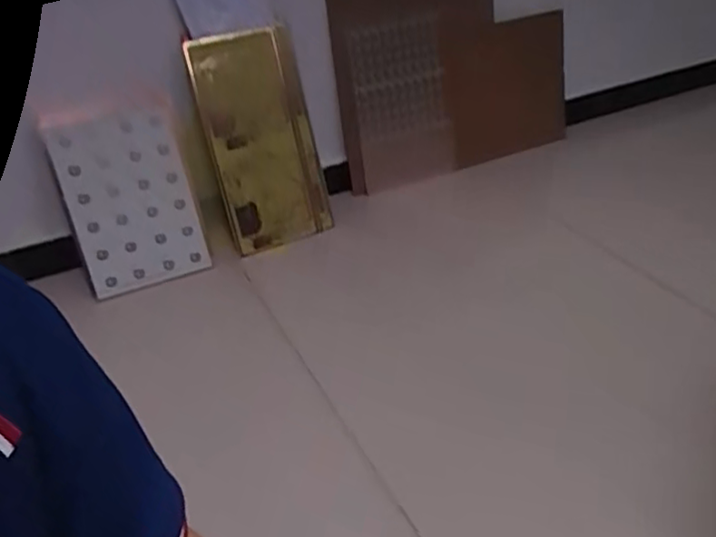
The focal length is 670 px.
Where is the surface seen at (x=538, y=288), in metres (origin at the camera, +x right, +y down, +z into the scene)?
(0.440, 0.048, 1.625)

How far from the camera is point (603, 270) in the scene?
1508 mm

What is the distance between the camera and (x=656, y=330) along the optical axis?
1458mm

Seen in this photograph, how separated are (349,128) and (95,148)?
2.296 feet

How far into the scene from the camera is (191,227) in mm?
1601

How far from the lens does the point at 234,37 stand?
5.002ft

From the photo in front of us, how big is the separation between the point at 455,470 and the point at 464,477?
26 mm

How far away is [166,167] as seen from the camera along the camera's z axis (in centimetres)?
157.1

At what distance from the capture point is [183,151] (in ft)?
5.212

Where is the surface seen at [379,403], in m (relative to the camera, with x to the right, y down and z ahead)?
(0.046, 0.282, 1.396)

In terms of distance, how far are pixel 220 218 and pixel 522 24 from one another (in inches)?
36.27

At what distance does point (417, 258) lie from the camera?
1742 millimetres

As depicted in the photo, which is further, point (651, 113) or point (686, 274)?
point (651, 113)

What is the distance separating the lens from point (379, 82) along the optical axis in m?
1.808

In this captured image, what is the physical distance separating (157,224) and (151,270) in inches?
4.32

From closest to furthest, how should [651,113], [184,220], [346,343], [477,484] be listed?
[477,484]
[346,343]
[184,220]
[651,113]

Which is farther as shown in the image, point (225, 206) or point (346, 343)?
point (225, 206)

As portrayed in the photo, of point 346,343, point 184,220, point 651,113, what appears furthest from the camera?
point 651,113

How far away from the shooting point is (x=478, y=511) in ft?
4.275

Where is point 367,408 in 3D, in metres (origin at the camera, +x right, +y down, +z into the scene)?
(0.021, 0.292, 1.389)

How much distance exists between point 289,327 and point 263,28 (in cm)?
70.8

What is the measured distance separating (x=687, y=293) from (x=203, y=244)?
3.584 ft

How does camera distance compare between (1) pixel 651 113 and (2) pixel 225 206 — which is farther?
(1) pixel 651 113
